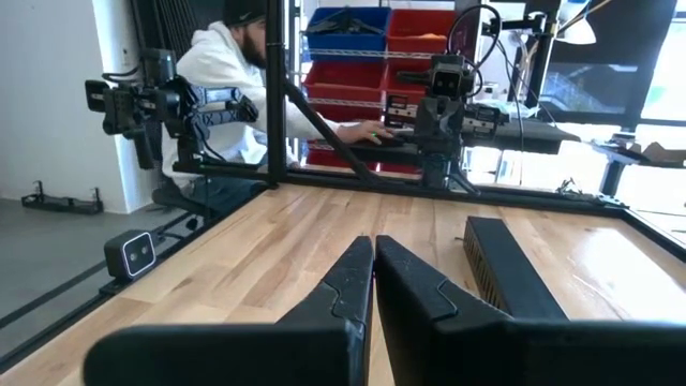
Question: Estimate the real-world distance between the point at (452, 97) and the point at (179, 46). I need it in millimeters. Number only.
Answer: 2578

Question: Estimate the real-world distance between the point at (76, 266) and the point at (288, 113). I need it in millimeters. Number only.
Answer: 1817

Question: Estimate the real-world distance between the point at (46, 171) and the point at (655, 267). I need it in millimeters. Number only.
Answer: 3423

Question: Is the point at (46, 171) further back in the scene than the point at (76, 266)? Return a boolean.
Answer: true

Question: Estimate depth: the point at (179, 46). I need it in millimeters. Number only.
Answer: 2534

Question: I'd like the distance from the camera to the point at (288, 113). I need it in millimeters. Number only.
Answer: 796

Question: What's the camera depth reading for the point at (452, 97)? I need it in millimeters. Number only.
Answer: 575

